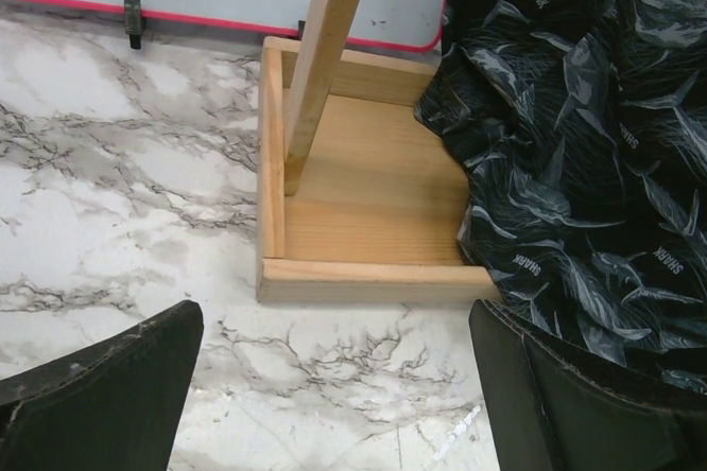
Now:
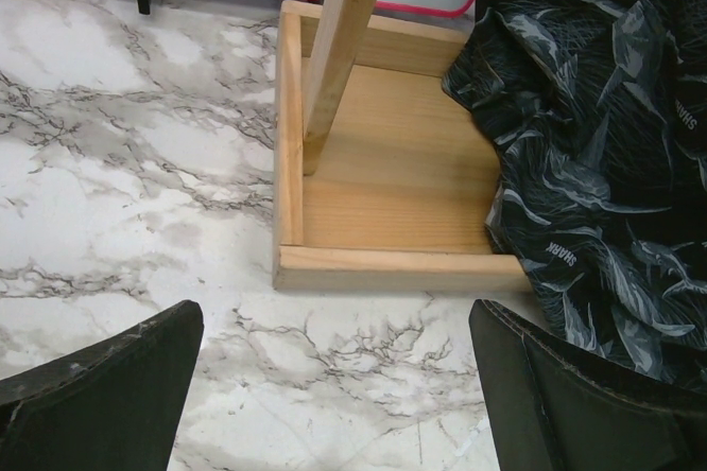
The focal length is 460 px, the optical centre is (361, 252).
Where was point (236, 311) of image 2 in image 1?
[221, 323]
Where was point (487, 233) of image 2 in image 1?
[459, 248]
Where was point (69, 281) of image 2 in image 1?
[60, 296]
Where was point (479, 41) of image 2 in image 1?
[446, 73]
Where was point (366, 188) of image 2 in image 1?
[344, 207]
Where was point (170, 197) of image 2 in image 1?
[158, 217]
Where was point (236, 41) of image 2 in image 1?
[221, 74]
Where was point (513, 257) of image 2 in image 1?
[482, 268]
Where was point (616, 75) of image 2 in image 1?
[569, 102]
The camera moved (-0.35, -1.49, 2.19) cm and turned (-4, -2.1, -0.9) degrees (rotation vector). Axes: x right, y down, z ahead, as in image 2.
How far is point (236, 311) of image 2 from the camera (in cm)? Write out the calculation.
Match in image 1: (221, 323)
Lens distortion: small
Corrected for the turn = (221, 323) rotated by (4, 2.1, 0.9) degrees = (239, 288)
Disparity in y = 288 - 311 = -23 px
Pixels from centre = 288 - 252 = 36 px
Depth = (focal length * move down - pixels from centre * move ahead) / disparity = (460 * (-1.49) - 36 * 2.19) / (-23) = (-685.4 - 78.84) / (-23) = -764.24 / (-23) = 33.2 cm
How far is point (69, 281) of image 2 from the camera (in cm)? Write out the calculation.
Match in image 1: (60, 296)
Lens distortion: small
Corrected for the turn = (60, 296) rotated by (4, 2.1, 0.9) degrees = (84, 259)
Disparity in y = 259 - 281 = -22 px
Pixels from centre = 259 - 252 = 7 px
Depth = (focal length * move down - pixels from centre * move ahead) / disparity = (460 * (-1.49) - 7 * 2.19) / (-22) = (-685.4 - 15.33) / (-22) = -700.73 / (-22) = 31.9 cm
